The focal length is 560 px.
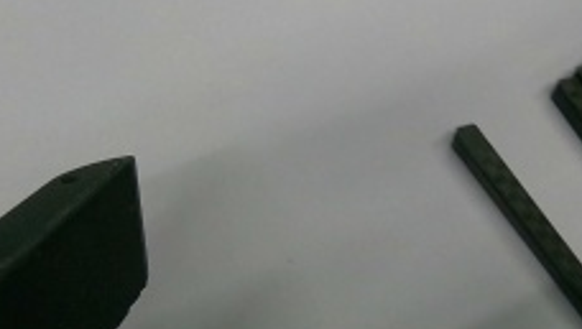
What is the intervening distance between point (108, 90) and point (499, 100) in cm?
9.6

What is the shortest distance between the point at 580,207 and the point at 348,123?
57 mm

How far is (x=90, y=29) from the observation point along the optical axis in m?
0.148

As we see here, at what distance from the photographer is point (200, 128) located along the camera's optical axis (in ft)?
0.443

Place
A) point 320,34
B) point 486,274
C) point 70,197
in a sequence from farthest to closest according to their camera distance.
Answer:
point 320,34, point 486,274, point 70,197

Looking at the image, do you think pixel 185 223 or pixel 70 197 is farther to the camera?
pixel 185 223

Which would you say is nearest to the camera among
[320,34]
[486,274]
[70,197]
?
[70,197]

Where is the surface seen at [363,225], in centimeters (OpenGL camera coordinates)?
(1.6, -1.4, -12.3)

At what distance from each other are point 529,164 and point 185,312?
0.274 feet

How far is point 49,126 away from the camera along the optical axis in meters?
0.138

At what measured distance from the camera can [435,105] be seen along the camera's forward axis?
132 millimetres

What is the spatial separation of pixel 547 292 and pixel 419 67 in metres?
0.061

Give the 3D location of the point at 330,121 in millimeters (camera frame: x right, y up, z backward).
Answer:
(10, 10, -133)

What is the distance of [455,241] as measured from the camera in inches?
4.72

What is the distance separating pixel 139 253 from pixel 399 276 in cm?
5.6

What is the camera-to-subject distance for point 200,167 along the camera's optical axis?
0.131 m

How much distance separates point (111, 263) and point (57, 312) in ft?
0.040

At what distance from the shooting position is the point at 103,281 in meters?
0.079

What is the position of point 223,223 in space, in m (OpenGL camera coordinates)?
(-0.015, -0.013, -0.126)

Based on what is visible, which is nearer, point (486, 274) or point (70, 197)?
point (70, 197)

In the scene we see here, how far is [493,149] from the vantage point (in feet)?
0.407

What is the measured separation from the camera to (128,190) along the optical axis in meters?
0.086
